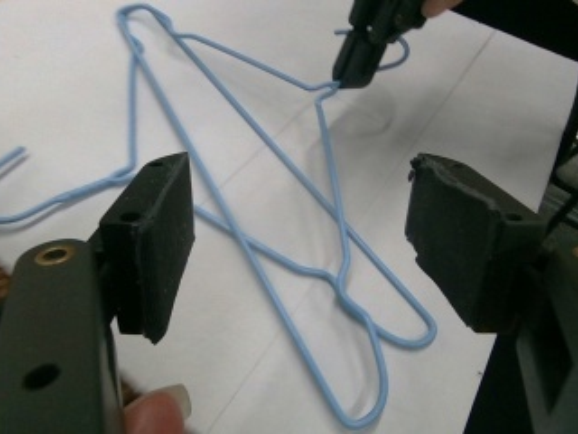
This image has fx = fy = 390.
Camera-to-surface at (190,35) range?
1: 7.7 in 2: 14.6 in
Answer: 2
How far is the surface at (46,250) from me, looking through this camera?
1: 2.0 in 2: 2.9 in
Answer: 2
Does the surface at (93,263) fall at a range of less than 5 in from the camera?
1: Yes 2: No
Answer: 1
Work out whether the surface at (132,304) or the surface at (443,84) is the more distant one.
1: the surface at (443,84) 2: the surface at (132,304)
Answer: 1
I want to know how far the surface at (353,69) is from the camera.
1: 5.9 in 2: 3.0 in 3: 1.5 in 4: 11.5 in
Answer: 4
I need to know if the surface at (522,58) is closer than 30 in to the camera.
1: Yes 2: No
Answer: 1
